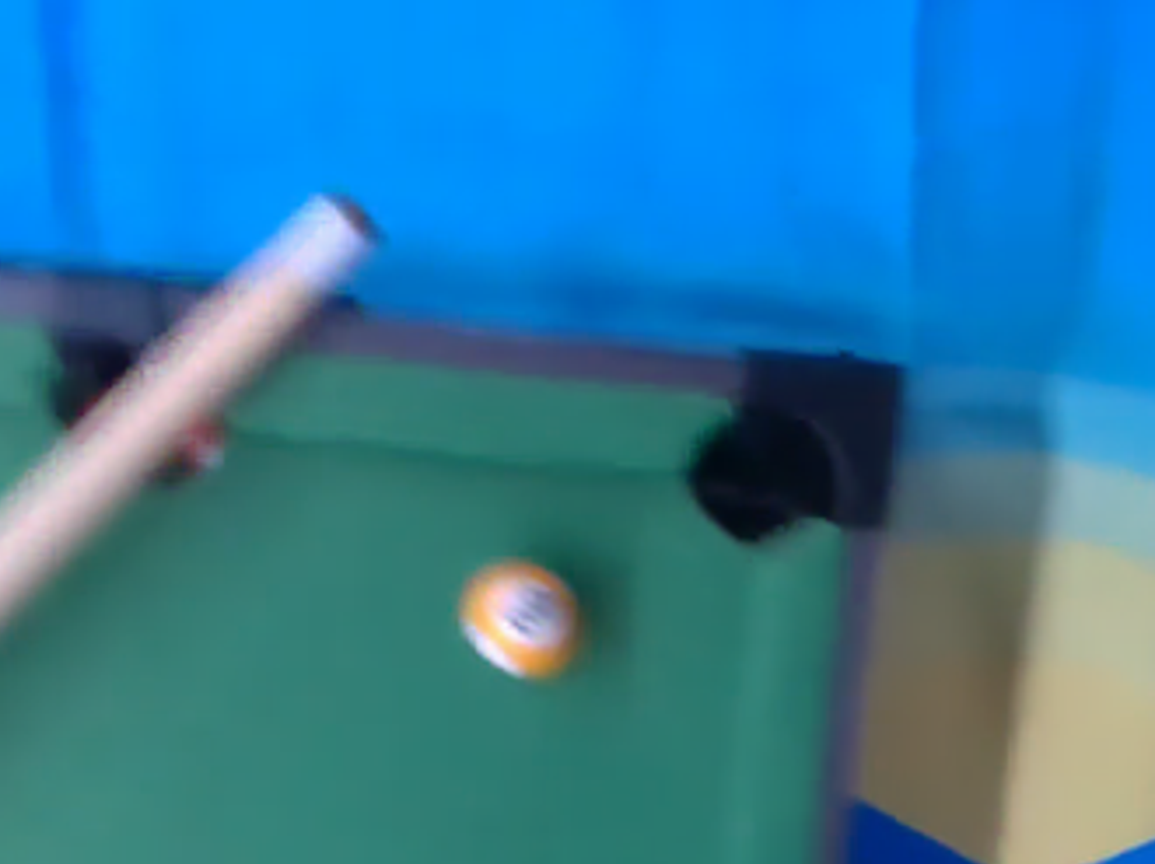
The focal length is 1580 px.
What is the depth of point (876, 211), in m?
0.42
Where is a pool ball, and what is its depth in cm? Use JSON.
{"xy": [523, 613], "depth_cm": 36.1}
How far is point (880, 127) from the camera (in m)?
0.42
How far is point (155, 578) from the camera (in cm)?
37.6
